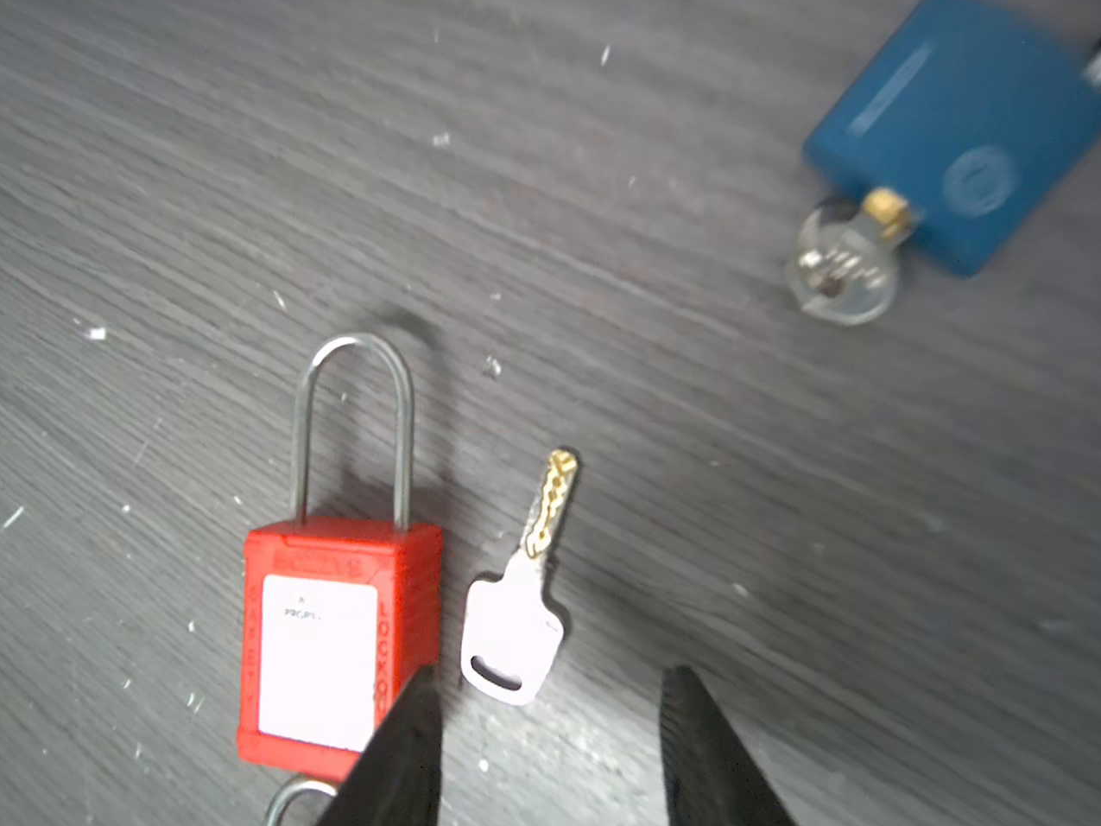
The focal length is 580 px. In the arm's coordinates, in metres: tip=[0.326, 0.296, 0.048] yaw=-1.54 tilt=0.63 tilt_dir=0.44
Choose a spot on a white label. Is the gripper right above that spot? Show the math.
White label: pixel (319, 625)
Where the gripper would land: (592, 626)
Offset right in the picture ≈ -0.053 m
Offset up in the picture ≈ 0.003 m
Picture right, in the arm's axes = (cos(yaw), sin(yaw)) = (cos(-1.54), sin(-1.54)) = (0.031, -1.000)
Picture up, in the arm's axes = (-sin(yaw), cos(yaw)) = (1.000, 0.031)
Move = offset right × picture right + offset up × picture up = -0.053 × (0.031, -1.000) + 0.003 × (1.000, 0.031) = (0.001, 0.053) m
New position = tip + move = (0.326, 0.296) + (0.001, 0.053) = (0.327, 0.349) m
Distance to move = √(0.001² + 0.053²) = 0.053 m
Lined up (within 0.02 m)? 0.053 ≥ 0.02, so no
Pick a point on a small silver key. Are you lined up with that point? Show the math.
Small silver key: pixel (515, 632)
Where the gripper would land: (592, 626)
Offset right in the picture ≈ -0.018 m
Offset up in the picture ≈ -0.002 m
Picture right, in the arm's axes = (cos(yaw), sin(yaw)) = (cos(-1.54), sin(-1.54)) = (0.031, -1.000)
Picture up, in the arm's axes = (-sin(yaw), cos(yaw)) = (1.000, 0.031)
Move = offset right × picture right + offset up × picture up = -0.018 × (0.031, -1.000) + (-0.002) × (1.000, 0.031) = (-0.003, 0.018) m
New position = tip + move = (0.326, 0.296) + (-0.003, 0.018) = (0.323, 0.314) m
Distance to move = √((-0.003)² + 0.018²) = 0.018 m
Lined up (within 0.02 m)? 0.018 < 0.02, so yes
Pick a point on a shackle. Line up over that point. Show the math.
Shackle: pixel (365, 340)
Where the gripper would land: (592, 626)
Offset right in the picture ≈ -0.048 m
Offset up in the picture ≈ 0.059 m
Picture right, in the arm's axes = (cos(yaw), sin(yaw)) = (cos(-1.54), sin(-1.54)) = (0.031, -1.000)
Picture up, in the arm's axes = (-sin(yaw), cos(yaw)) = (1.000, 0.031)
Move = offset right × picture right + offset up × picture up = -0.048 × (0.031, -1.000) + 0.059 × (1.000, 0.031) = (0.058, 0.050) m
New position = tip + move = (0.326, 0.296) + (0.058, 0.050) = (0.384, 0.346) m
Distance to move = √(0.058² + 0.050²) = 0.077 m
Lined up before moving (within 0.02 m)? 0.077 ≥ 0.02, so no
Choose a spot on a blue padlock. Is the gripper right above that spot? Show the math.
Blue padlock: pixel (976, 110)
Where the gripper would land: (592, 626)
Offset right in the picture ≈ 0.073 m
Offset up in the picture ≈ 0.091 m
Picture right, in the arm's axes = (cos(yaw), sin(yaw)) = (cos(-1.54), sin(-1.54)) = (0.031, -1.000)
Picture up, in the arm's axes = (-sin(yaw), cos(yaw)) = (1.000, 0.031)
Move = offset right × picture right + offset up × picture up = 0.073 × (0.031, -1.000) + 0.091 × (1.000, 0.031) = (0.093, -0.070) m
New position = tip + move = (0.326, 0.296) + (0.093, -0.070) = (0.419, 0.226) m
Distance to move = √(0.093² + (-0.070)²) = 0.116 m
Lined up (within 0.02 m)? 0.116 ≥ 0.02, so no
